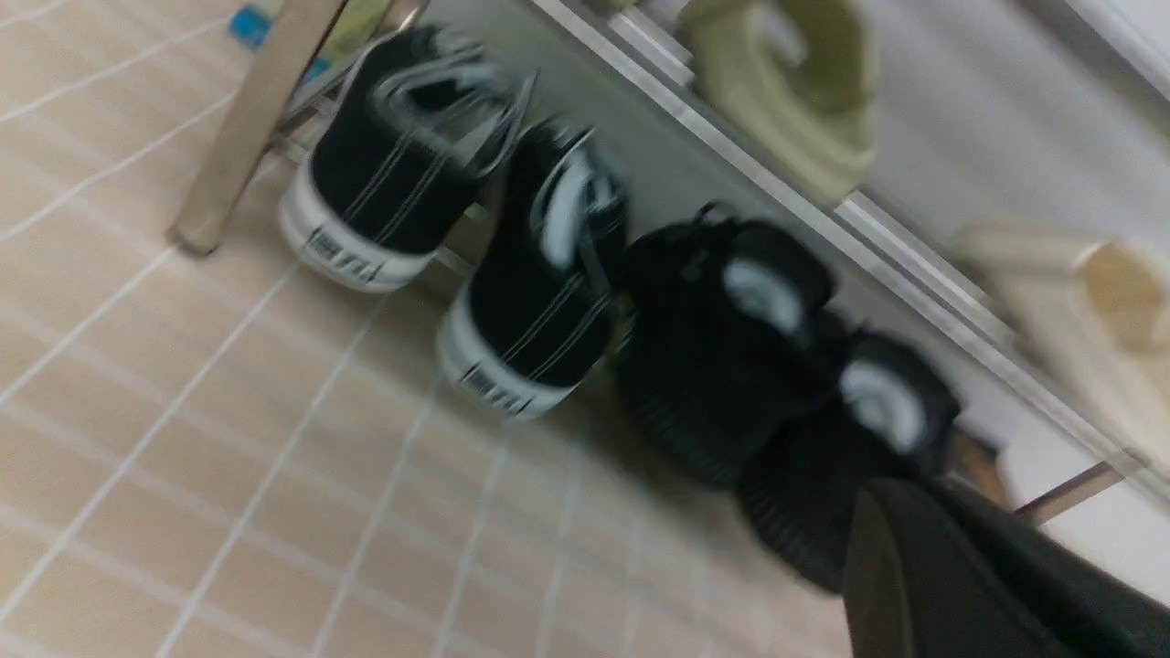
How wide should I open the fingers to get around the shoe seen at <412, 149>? Probably around 6.9 centimetres.
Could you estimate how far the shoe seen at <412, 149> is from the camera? Maybe 35.2 centimetres.
